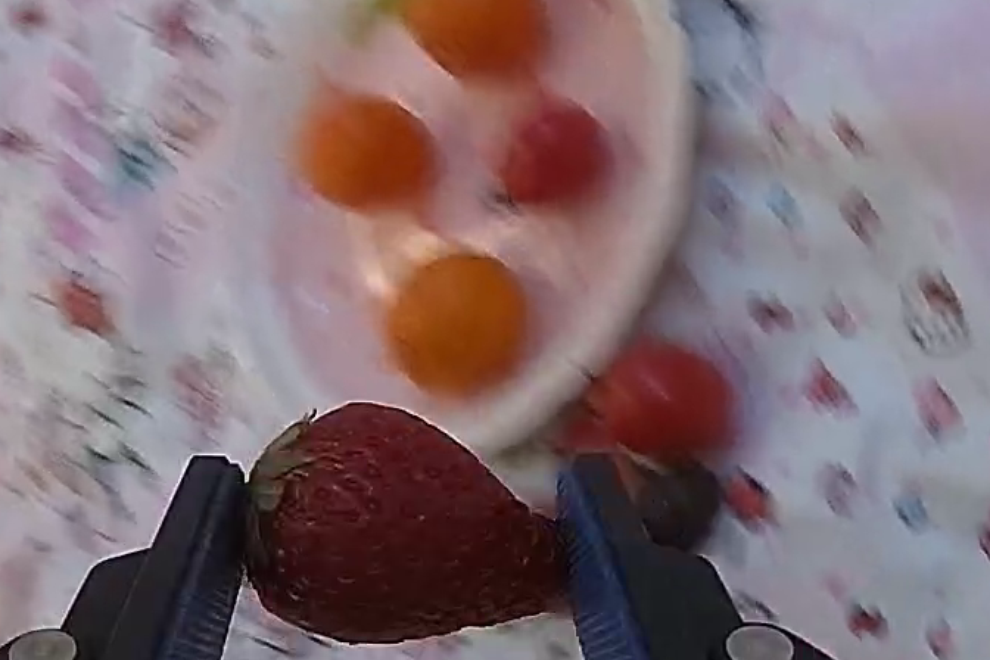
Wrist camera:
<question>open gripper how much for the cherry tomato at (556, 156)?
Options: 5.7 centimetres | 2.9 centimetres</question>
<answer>2.9 centimetres</answer>
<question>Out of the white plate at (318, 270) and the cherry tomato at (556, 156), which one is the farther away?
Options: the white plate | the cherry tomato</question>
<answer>the white plate</answer>
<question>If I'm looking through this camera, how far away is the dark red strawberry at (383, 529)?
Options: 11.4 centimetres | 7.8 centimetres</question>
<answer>11.4 centimetres</answer>
